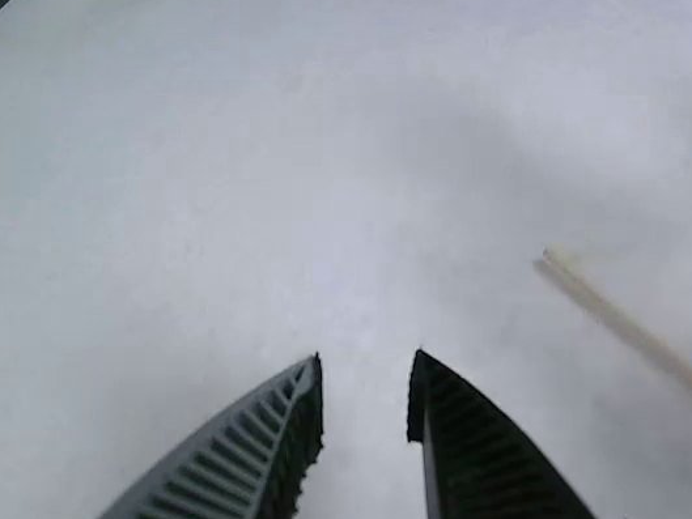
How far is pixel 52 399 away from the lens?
250mm

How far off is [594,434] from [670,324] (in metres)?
0.056

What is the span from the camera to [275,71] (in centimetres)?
37.3

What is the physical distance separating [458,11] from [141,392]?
11.84 inches

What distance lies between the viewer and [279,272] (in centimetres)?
27.3

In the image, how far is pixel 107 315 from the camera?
273 mm

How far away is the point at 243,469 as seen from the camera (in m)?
0.097

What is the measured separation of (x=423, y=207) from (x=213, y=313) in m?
0.110

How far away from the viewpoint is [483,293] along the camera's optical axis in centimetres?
24.8

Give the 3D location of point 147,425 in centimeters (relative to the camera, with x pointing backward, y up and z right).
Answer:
(-23.5, -6.6, -7.9)

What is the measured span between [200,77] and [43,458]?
0.245 m

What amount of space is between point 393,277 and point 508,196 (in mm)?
70

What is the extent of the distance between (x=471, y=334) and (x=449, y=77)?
0.171 m

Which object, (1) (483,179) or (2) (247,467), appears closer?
(2) (247,467)

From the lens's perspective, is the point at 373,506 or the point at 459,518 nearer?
the point at 459,518

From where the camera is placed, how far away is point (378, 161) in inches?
12.12

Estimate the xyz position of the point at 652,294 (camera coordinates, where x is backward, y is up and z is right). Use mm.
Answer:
(-235, -14, 122)

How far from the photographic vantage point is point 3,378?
26.1 cm

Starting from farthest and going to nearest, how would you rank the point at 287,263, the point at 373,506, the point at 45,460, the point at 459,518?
1. the point at 287,263
2. the point at 45,460
3. the point at 373,506
4. the point at 459,518

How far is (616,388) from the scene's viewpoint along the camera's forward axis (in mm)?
214

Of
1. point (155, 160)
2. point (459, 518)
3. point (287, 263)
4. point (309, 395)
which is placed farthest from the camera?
point (155, 160)

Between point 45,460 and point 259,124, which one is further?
point 259,124

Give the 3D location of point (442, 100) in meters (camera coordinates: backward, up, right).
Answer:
(-0.330, 0.089, 0.054)
